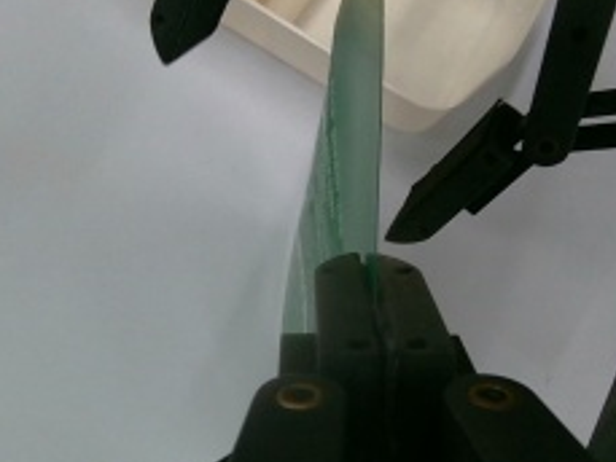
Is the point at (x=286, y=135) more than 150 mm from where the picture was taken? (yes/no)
yes
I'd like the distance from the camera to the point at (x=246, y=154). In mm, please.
336 mm
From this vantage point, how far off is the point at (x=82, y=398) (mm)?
289 mm
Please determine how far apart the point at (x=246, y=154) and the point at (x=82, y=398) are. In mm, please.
157 mm
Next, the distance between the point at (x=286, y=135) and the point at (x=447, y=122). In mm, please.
100 mm
